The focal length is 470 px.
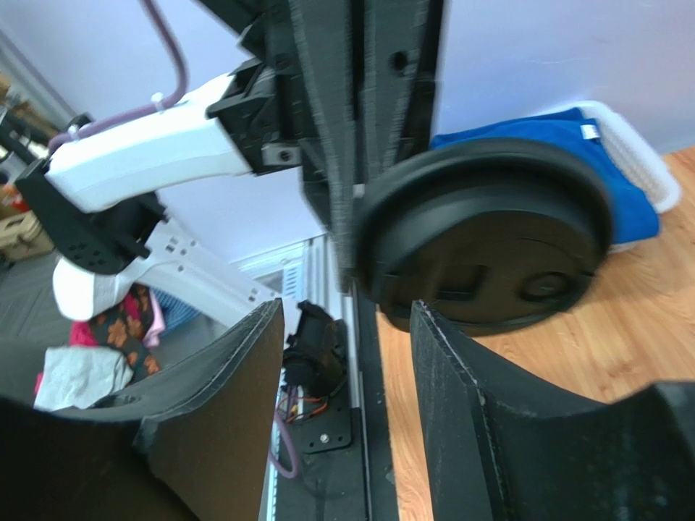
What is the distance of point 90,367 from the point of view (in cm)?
80.4

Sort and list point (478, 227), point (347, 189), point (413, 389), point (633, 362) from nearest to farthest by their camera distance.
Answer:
point (478, 227) < point (347, 189) < point (633, 362) < point (413, 389)

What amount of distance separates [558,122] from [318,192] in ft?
1.984

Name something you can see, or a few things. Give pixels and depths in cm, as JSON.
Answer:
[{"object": "lid", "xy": [489, 234], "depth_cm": 13.7}]

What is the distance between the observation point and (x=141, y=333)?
0.837m

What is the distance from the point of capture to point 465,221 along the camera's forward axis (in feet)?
0.435

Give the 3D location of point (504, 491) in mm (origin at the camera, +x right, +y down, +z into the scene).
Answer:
(21, 31, 62)

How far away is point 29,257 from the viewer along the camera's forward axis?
3062mm

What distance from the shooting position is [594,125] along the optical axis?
26.58 inches

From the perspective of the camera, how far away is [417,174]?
0.454 ft

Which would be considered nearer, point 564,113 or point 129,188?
point 129,188

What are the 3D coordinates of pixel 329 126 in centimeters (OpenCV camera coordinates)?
(-0.7, -4.8, 16.8)

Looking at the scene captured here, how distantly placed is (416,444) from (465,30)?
54.7 cm

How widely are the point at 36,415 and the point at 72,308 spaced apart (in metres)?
0.931

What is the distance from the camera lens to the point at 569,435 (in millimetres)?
45

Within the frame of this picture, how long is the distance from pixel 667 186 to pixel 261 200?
0.616 meters

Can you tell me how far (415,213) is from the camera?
5.57 inches

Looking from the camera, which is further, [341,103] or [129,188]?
[129,188]
